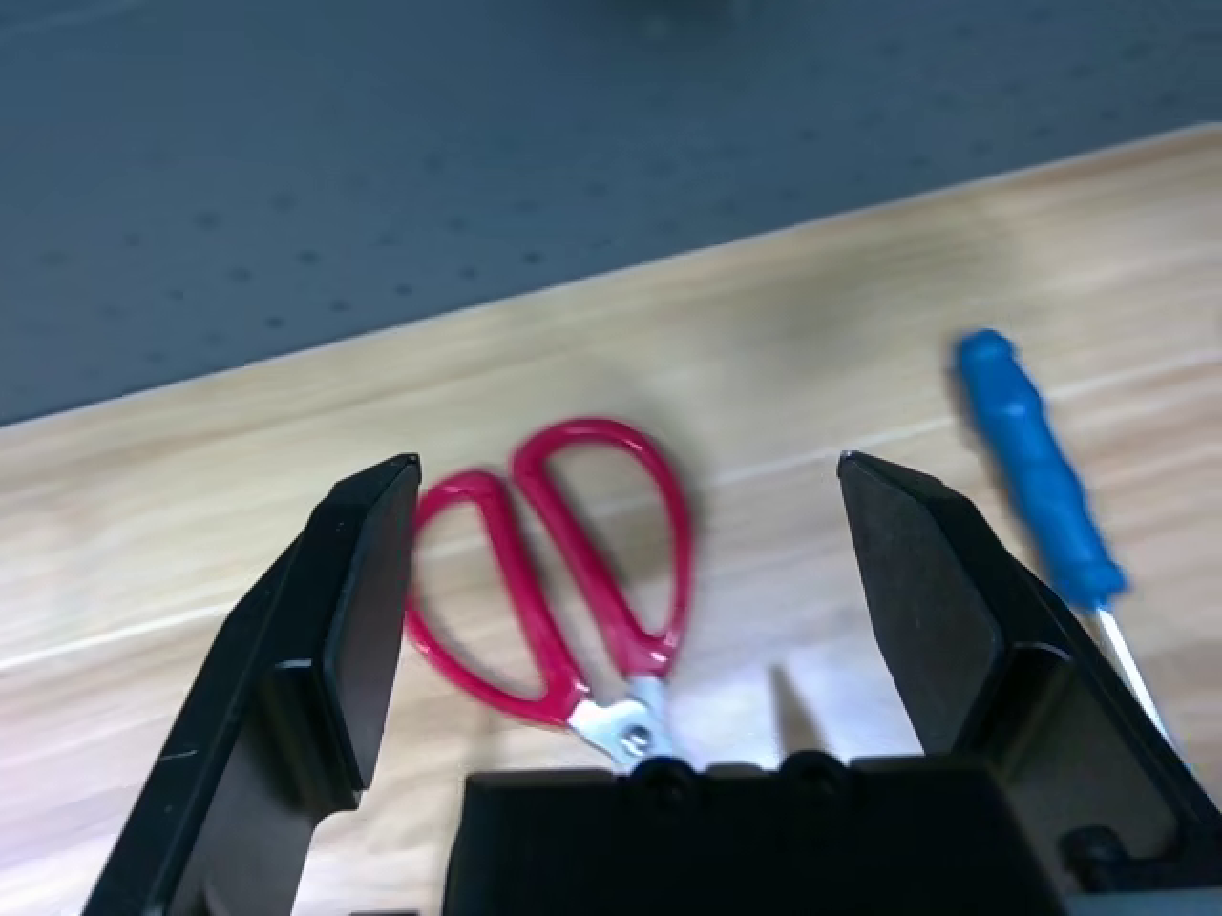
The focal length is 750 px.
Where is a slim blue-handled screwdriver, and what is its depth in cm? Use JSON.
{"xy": [1003, 399], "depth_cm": 21.3}
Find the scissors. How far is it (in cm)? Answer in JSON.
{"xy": [625, 729], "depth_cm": 19.9}
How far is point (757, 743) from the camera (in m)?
0.190
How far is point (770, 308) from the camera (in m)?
0.255
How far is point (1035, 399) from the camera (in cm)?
21.1
